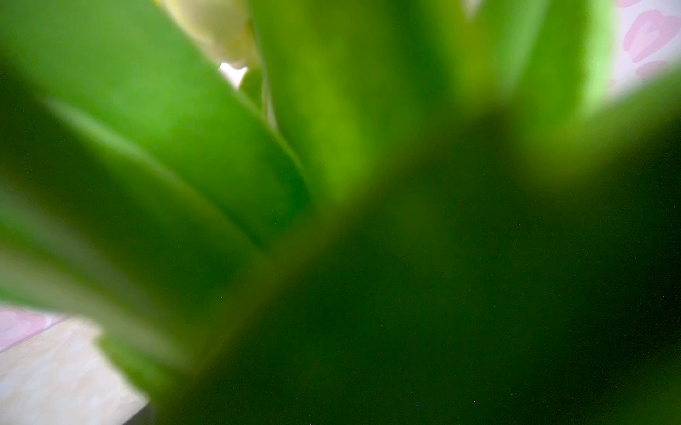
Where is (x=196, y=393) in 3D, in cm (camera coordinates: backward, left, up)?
(-7.0, 4.0, -5.0)

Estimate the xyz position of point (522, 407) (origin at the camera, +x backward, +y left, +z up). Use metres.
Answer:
(-0.057, -0.046, -0.044)

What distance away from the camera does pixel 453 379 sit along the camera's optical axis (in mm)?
60

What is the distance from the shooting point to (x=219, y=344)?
0.209 feet

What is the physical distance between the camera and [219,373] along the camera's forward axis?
0.064 meters

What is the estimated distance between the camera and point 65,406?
0.245m

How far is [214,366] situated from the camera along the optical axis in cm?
7.4

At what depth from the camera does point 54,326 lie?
33.6cm

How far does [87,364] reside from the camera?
281mm

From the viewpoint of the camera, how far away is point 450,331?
0.179 ft

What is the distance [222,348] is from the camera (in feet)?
0.210

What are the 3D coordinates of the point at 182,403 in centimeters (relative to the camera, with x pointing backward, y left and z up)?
(-6.6, 4.2, -5.0)
